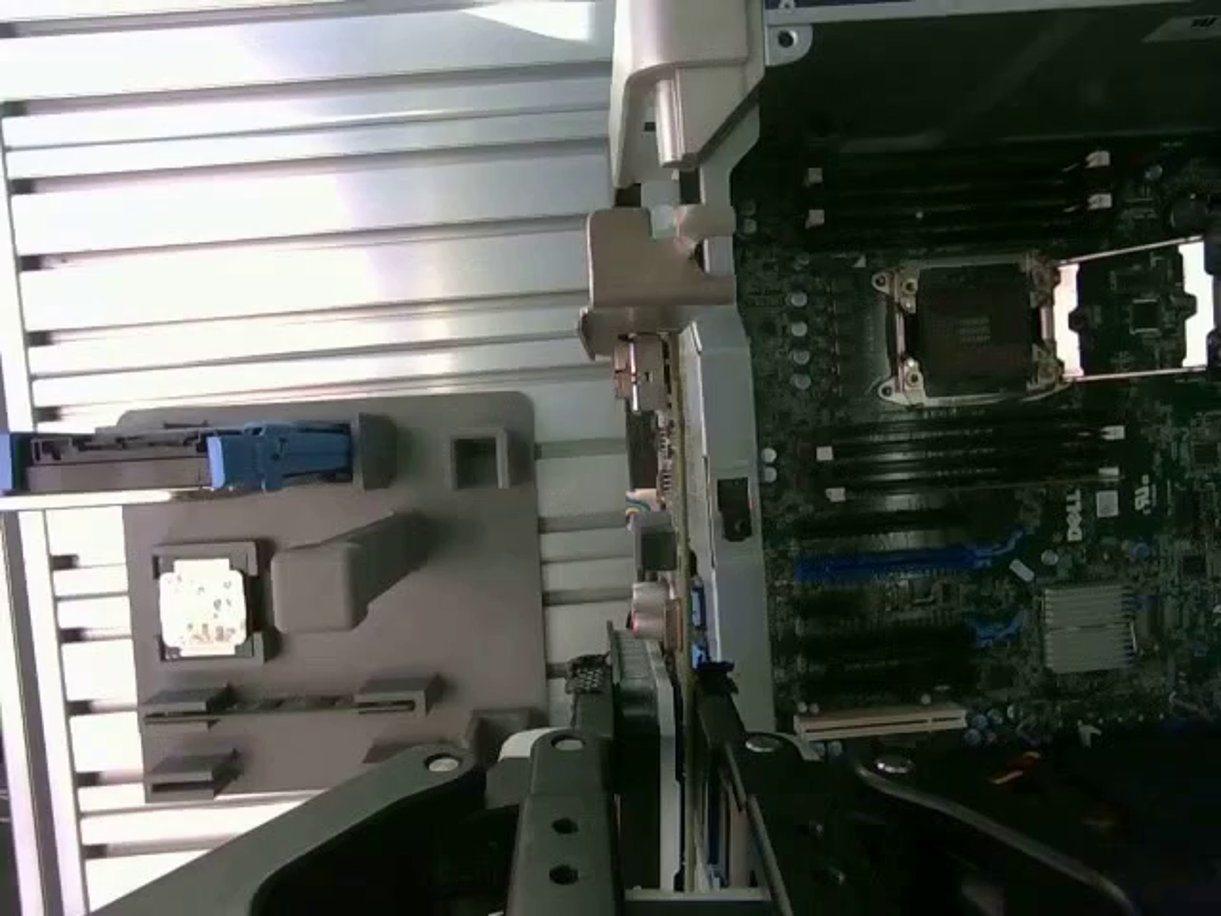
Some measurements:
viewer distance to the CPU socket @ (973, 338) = 15.0 inches
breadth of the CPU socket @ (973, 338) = 3.3 inches
